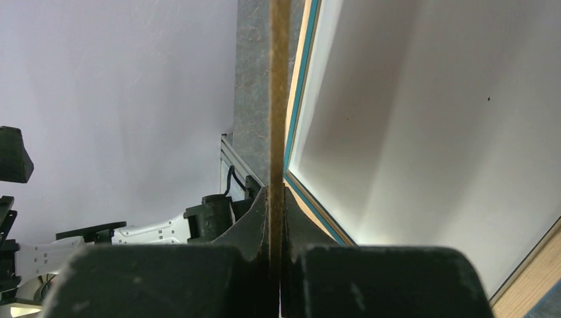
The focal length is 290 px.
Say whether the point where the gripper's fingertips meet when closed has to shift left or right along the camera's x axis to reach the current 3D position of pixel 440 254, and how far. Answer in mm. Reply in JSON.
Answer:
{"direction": "right", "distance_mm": 21}

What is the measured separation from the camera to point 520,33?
0.182 meters

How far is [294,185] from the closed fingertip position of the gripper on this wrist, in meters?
0.299

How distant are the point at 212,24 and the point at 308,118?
416 millimetres

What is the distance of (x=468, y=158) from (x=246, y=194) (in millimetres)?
492

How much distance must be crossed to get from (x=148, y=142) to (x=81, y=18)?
0.291 meters

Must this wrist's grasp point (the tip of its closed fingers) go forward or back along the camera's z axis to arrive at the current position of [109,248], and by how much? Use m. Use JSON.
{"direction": "back", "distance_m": 0.115}

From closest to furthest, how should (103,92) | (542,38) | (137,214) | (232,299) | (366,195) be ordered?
1. (232,299)
2. (542,38)
3. (366,195)
4. (103,92)
5. (137,214)

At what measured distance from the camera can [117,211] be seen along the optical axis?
76.2 centimetres

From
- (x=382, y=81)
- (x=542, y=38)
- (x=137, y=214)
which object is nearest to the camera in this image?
(x=542, y=38)

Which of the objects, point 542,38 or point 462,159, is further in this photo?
point 462,159

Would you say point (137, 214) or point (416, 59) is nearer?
point (416, 59)

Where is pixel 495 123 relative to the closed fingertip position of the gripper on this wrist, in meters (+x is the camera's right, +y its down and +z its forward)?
(0.155, -0.043, 0.052)

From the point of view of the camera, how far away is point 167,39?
642 millimetres

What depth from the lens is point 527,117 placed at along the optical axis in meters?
0.185

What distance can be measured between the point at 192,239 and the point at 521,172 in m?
0.453

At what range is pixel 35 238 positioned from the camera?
27.60 inches

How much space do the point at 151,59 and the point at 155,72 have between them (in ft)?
0.099

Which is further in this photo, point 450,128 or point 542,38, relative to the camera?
point 450,128

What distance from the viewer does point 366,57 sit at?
30.2cm

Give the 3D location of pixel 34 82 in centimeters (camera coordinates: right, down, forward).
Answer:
(-49.2, -15.5, 56.9)

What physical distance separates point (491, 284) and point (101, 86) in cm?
73.3

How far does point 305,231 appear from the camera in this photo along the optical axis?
0.283ft

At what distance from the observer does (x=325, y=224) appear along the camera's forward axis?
0.386 meters

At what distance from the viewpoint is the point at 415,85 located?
0.254 m

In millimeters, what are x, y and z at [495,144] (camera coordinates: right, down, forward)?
(155, -11, 203)

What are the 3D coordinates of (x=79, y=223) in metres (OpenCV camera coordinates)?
(-0.514, 0.164, 0.732)
